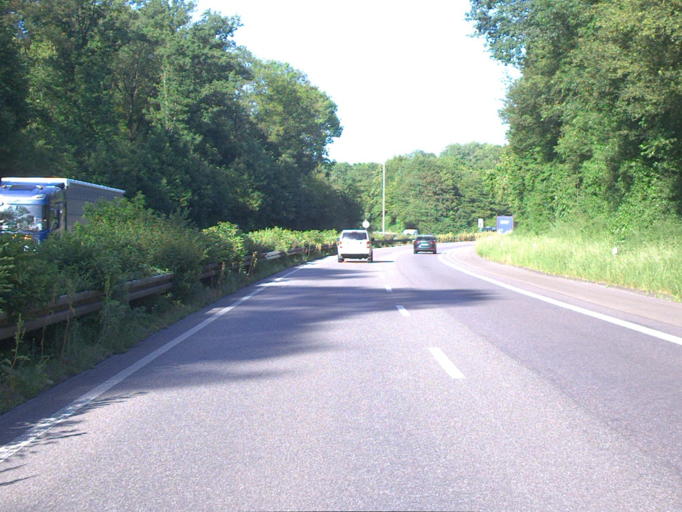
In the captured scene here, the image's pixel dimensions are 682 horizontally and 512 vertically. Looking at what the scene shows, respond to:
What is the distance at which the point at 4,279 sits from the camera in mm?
13299

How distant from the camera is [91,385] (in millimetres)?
14618

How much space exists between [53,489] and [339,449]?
2.37 m

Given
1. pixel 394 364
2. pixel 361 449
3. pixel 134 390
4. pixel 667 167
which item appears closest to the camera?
pixel 361 449

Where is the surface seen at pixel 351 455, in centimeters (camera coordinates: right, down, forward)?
(7, 138, 1023)

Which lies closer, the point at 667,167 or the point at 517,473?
the point at 517,473

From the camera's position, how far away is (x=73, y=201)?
56420mm

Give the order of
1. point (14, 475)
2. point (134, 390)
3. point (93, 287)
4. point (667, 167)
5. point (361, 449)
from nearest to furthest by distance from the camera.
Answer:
point (14, 475)
point (361, 449)
point (134, 390)
point (93, 287)
point (667, 167)

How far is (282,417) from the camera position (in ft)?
39.9

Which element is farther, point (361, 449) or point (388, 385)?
point (388, 385)

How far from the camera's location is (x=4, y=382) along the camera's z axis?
1342 centimetres

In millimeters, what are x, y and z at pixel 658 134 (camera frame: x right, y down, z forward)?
(11660, -4444, 53503)

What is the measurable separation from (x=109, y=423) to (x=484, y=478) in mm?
3823

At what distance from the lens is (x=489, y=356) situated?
1823 centimetres

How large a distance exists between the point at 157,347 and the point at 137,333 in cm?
34

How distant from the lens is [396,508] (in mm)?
8275

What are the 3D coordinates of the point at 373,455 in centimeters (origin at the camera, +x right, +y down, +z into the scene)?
(23, 138, 1019)

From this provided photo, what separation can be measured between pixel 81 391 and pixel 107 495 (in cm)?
559

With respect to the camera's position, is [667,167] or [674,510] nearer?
[674,510]

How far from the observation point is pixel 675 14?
37.4 metres

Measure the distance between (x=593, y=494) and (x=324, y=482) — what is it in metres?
1.64

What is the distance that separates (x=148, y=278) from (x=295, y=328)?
2.49 meters

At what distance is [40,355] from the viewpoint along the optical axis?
603 inches
